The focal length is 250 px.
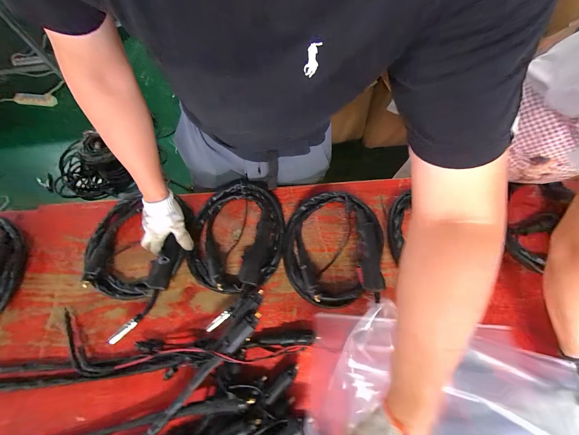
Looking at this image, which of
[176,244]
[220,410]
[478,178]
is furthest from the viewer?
[176,244]

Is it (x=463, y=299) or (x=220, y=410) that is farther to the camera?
(x=220, y=410)

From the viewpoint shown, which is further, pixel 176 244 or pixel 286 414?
pixel 176 244

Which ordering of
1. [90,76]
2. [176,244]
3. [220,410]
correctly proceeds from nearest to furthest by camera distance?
1. [90,76]
2. [220,410]
3. [176,244]

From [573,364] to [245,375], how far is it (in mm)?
592

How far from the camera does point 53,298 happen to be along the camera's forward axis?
23.76 inches

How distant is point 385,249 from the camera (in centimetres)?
61.6

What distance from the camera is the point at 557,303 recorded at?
419 mm

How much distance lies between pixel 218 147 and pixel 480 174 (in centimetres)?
53.2

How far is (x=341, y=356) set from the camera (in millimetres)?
502

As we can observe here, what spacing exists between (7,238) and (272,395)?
2.395 ft

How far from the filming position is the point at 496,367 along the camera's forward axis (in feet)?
1.55

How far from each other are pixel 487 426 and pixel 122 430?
0.69m

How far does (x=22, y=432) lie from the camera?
19.18 inches

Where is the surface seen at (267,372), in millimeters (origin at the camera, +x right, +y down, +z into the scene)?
(-48, 334, 534)

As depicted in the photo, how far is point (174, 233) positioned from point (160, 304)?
0.558 feet

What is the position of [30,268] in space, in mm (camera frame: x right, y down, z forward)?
(-648, 128, 619)

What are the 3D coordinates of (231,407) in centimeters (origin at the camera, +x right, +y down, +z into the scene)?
(-10.8, 35.2, 46.0)

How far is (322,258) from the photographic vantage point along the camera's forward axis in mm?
622

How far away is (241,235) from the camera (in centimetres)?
62.1

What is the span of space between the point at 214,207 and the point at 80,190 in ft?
4.61

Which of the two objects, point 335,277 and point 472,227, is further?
point 335,277

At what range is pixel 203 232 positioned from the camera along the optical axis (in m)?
0.63
